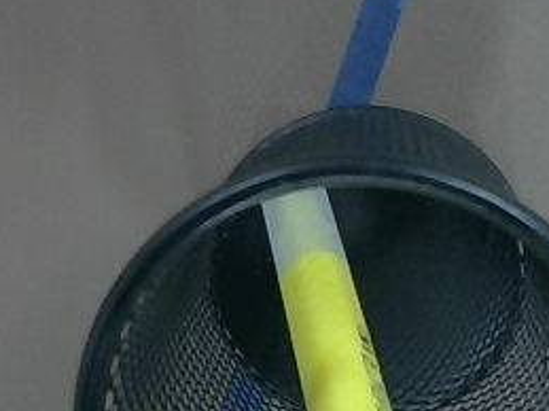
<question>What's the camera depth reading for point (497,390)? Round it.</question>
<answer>0.24 metres</answer>
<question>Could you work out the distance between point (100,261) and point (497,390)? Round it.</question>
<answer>0.10 metres</answer>
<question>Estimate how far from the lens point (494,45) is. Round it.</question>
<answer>0.23 metres</answer>
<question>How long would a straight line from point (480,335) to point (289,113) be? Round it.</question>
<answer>0.07 metres</answer>
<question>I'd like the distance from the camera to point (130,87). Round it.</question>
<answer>0.25 metres</answer>
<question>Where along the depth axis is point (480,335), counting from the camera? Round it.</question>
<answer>0.25 metres</answer>
